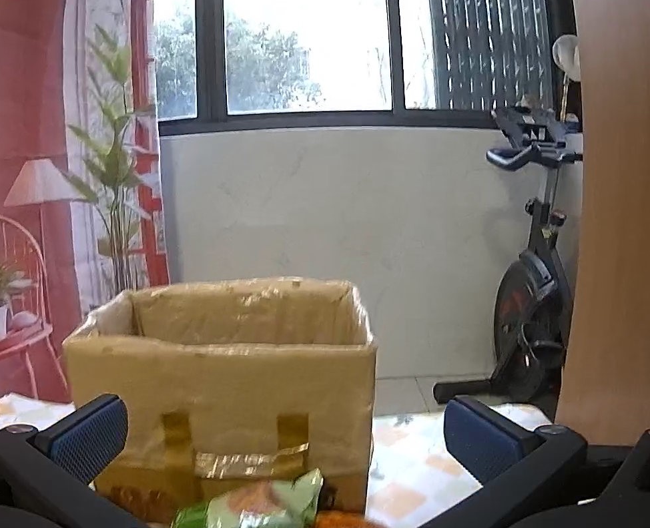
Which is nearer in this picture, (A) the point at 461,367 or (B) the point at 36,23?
(B) the point at 36,23

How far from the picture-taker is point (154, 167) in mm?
1584

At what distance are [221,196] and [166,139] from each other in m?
0.310

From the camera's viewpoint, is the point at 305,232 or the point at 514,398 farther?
the point at 305,232

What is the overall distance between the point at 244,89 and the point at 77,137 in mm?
801

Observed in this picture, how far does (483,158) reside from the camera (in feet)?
5.879

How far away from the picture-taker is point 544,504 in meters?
0.070

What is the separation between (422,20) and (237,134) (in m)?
0.898

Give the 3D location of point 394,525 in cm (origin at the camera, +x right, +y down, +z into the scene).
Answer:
(7.9, 27.9, 47.9)

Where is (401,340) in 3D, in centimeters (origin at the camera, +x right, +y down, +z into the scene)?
(30.2, 29.7, 193.0)

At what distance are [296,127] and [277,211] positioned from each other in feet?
1.118

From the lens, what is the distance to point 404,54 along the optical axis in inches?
73.92

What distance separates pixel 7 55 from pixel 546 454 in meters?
1.424

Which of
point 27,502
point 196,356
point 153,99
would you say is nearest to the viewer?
point 27,502

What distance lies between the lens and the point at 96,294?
1.402 meters

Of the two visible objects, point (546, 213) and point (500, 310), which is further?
point (500, 310)

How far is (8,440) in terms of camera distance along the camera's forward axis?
75 millimetres

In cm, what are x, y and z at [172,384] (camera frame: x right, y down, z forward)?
(-13.8, 11.0, 42.9)

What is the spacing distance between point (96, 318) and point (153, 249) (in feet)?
3.810

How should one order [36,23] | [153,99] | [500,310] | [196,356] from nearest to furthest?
1. [196,356]
2. [36,23]
3. [153,99]
4. [500,310]

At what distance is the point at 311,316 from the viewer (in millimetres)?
618

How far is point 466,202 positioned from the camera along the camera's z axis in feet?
5.984

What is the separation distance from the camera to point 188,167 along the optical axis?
5.924 feet
